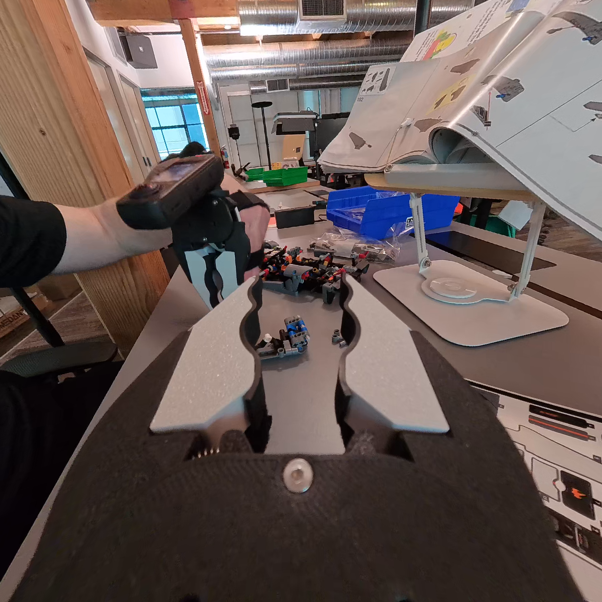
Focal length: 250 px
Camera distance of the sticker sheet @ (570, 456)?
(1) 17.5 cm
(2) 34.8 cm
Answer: (1) 17.5 cm
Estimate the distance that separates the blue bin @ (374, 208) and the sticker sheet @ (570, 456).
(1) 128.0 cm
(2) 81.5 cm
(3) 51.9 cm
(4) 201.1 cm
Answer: (3) 51.9 cm
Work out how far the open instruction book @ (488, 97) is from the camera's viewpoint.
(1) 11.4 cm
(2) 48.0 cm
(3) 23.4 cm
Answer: (3) 23.4 cm
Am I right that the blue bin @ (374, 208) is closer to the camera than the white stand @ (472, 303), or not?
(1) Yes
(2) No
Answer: (2) No
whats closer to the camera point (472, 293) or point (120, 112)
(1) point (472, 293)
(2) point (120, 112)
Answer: (1) point (472, 293)
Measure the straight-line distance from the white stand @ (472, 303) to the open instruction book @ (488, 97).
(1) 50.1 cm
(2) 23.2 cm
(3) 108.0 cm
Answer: (2) 23.2 cm
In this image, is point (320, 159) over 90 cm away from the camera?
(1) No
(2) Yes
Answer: (1) No
